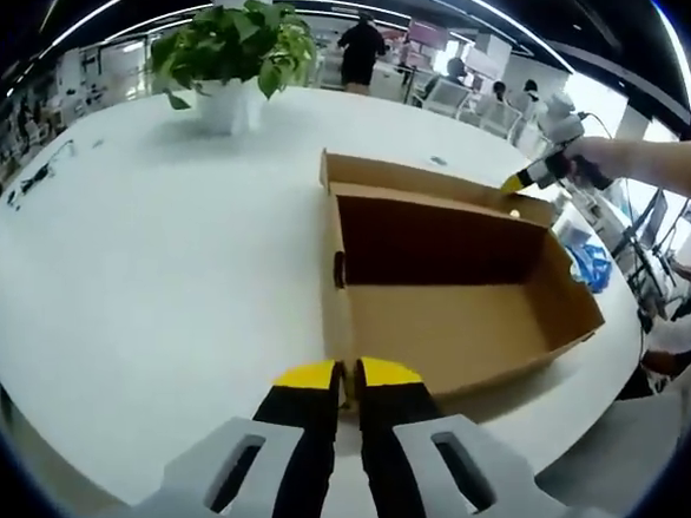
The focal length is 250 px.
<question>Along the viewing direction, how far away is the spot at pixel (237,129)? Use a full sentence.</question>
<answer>The camera sees the spot at pixel (237,129) at a depth of 44.0 cm.</answer>
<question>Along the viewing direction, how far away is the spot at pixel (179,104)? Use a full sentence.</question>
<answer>The camera sees the spot at pixel (179,104) at a depth of 38.8 cm.</answer>
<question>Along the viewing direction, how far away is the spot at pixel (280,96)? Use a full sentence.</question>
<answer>The camera sees the spot at pixel (280,96) at a depth of 70.4 cm.</answer>
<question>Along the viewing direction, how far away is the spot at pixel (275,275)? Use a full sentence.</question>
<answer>The camera sees the spot at pixel (275,275) at a depth of 24.2 cm.</answer>
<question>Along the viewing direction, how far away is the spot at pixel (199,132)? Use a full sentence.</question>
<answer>The camera sees the spot at pixel (199,132) at a depth of 43.9 cm.</answer>
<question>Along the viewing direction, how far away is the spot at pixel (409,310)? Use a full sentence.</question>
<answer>The camera sees the spot at pixel (409,310) at a depth of 22.9 cm.</answer>
